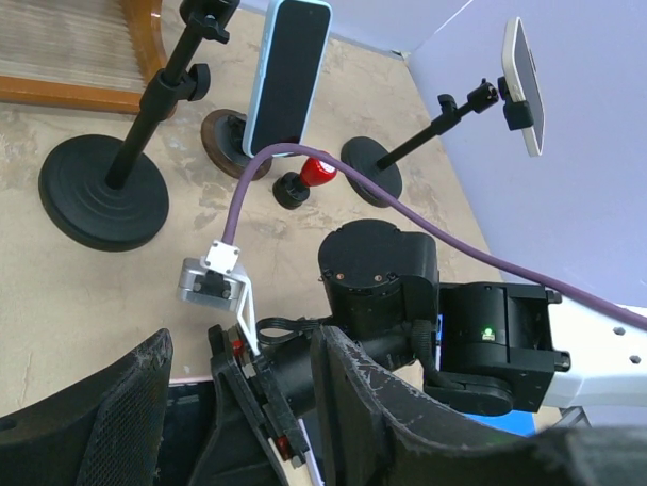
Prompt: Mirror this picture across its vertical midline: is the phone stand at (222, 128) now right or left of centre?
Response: Right.

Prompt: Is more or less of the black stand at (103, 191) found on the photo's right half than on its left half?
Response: Less.

